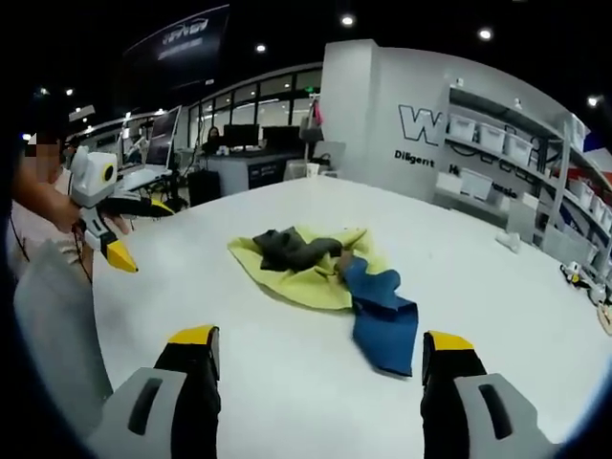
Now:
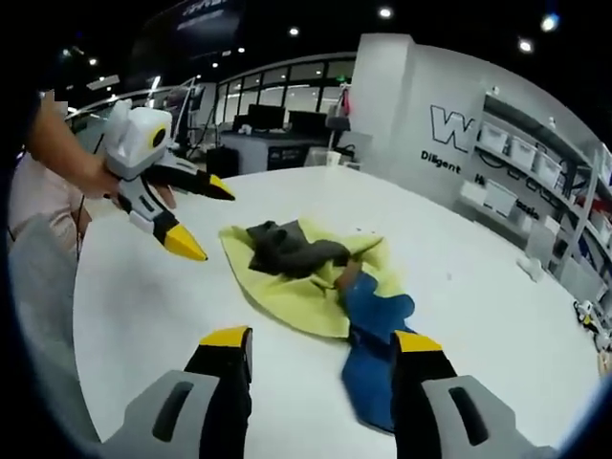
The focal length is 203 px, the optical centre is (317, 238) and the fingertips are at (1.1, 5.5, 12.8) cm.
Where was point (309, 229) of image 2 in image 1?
[305, 232]
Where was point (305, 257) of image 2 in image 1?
[306, 253]
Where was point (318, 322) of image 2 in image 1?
[326, 300]
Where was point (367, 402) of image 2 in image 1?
[377, 352]
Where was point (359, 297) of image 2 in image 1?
[355, 276]
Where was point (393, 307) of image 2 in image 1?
[384, 281]
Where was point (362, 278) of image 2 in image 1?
[355, 261]
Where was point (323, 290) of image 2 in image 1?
[325, 276]
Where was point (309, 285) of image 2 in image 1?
[314, 274]
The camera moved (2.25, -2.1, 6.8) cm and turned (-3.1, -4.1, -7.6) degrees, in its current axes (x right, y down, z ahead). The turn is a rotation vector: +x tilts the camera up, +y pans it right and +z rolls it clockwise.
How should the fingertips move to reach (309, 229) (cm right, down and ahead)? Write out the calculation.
Same point in image 1: (305, 232)
Lens distortion: too large to triangulate
Depth by eye: about 36.7 cm
Right of the camera: about -1.4 cm
Down from the camera: about -1.8 cm
From the fingertips = (right, down, depth) - fingertips = (-1.4, -1.8, 36.7) - (1.1, 5.5, 12.8) = (-2.5, -7.3, 23.9) cm
Between the fingers? no
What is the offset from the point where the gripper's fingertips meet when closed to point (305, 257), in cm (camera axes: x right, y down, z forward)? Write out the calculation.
Same point in image 1: (306, 253)
Lens distortion: small
With the camera's turn undone = (306, 253) rotated by (3.1, 4.1, 7.6) degrees = (319, 241)
Disparity in y = 241 - 257 = -16 px
Pixels from centre = 241 - 238 = 3 px
Depth = (focal length * move down - pixels from centre * move ahead) / disparity = (203 * (-2.1) - 3 * 6.8) / (-16) = (-426.3 - 20.4) / (-16) = -446.7 / (-16) = 27.9 cm
Right of the camera = (x - centre x) * depth / focal length = (305 - 317) * 27.9 / 203 = -1.6 cm
Down from the camera = (y - centre y) * depth / focal length = (257 - 238) * 27.9 / 203 = 2.6 cm
From the fingertips = (right, down, depth) - fingertips = (-1.6, 2.6, 27.9) - (1.1, 5.5, 12.8) = (-2.7, -2.9, 15.1) cm
Between the fingers? no
